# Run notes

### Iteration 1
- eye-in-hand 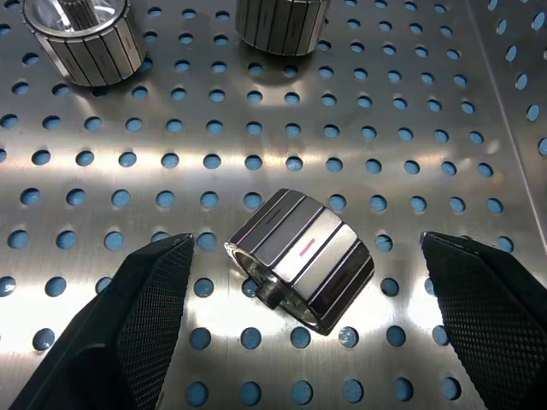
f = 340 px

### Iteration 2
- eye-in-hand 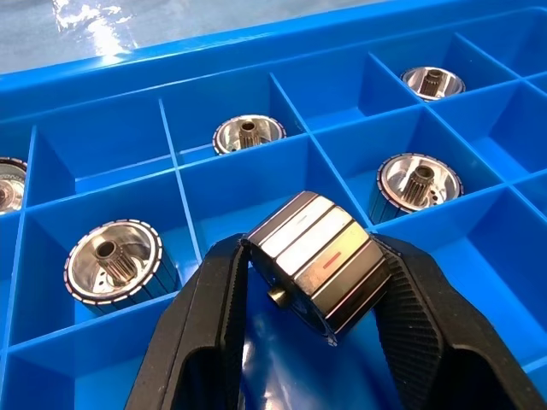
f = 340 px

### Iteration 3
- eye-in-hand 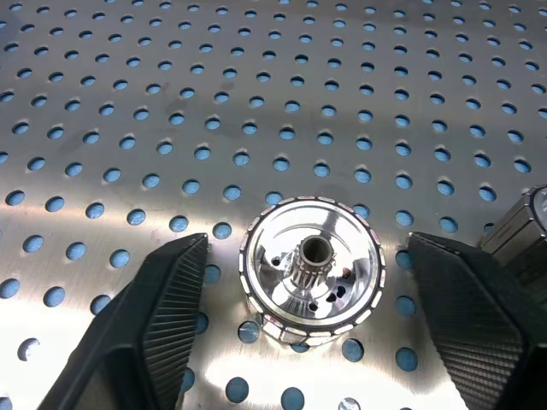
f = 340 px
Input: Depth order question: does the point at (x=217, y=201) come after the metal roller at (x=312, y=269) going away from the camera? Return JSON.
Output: {"estimate": true}
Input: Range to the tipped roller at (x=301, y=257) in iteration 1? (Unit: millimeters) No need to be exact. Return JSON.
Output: {"estimate_mm": 93}
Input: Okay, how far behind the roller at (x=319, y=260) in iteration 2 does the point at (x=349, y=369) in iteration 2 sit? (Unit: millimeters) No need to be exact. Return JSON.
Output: {"estimate_mm": 24}
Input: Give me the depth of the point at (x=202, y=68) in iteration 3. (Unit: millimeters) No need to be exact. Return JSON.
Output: {"estimate_mm": 162}
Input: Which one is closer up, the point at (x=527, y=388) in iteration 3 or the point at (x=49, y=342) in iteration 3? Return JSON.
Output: {"estimate": "point at (x=527, y=388) in iteration 3"}
